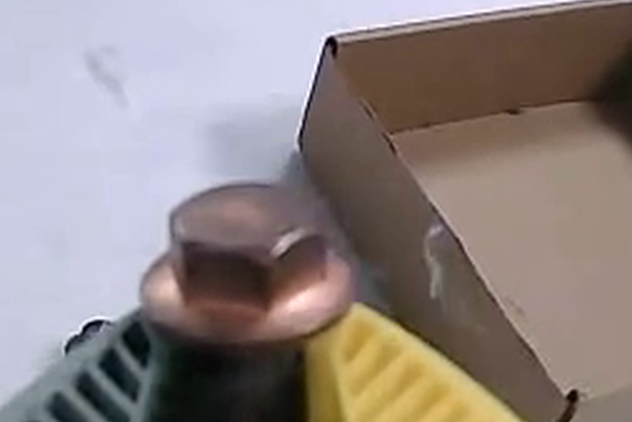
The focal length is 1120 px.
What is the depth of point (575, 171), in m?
0.430
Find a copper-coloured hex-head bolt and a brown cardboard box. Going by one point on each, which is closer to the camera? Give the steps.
Copper-coloured hex-head bolt: pixel (246, 278), depth ~ 11.3 cm
Brown cardboard box: pixel (578, 198), depth ~ 41.9 cm
Comparison: 11.3 < 41.9
Closer to the camera: copper-coloured hex-head bolt
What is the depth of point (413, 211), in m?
0.336
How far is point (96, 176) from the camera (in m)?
0.380
